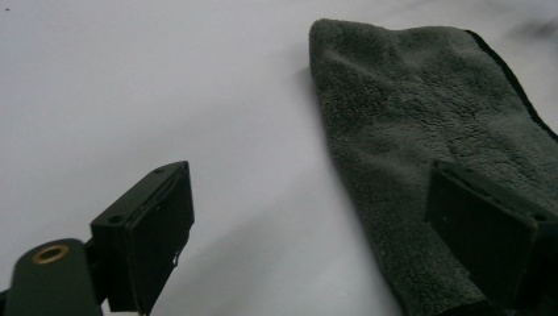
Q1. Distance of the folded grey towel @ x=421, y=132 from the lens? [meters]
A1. 0.175m

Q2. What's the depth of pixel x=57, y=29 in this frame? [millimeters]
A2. 211mm

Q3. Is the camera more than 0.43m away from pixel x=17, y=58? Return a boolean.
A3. false

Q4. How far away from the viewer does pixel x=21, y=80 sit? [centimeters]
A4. 17.8cm

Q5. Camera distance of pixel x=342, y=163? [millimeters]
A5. 168mm

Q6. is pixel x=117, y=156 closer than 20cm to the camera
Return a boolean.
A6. true

